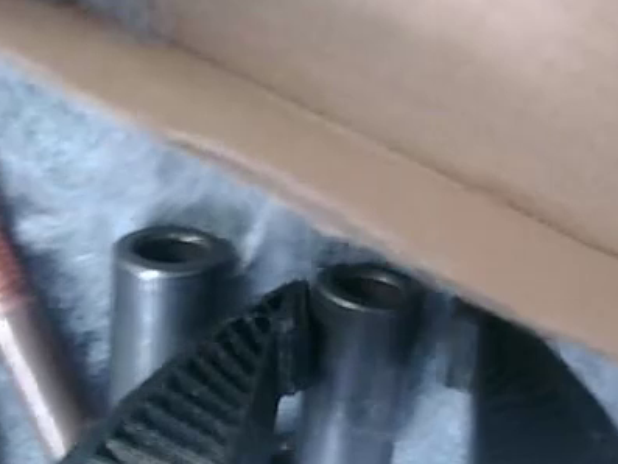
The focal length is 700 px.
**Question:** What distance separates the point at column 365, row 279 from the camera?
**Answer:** 0.125 meters

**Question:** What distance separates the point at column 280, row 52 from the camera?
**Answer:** 0.118 meters

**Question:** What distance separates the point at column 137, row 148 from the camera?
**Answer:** 0.122 meters

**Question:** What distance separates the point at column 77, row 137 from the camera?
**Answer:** 0.122 meters

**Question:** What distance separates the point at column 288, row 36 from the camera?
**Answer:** 0.117 meters

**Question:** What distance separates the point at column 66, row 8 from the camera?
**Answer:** 0.117 meters

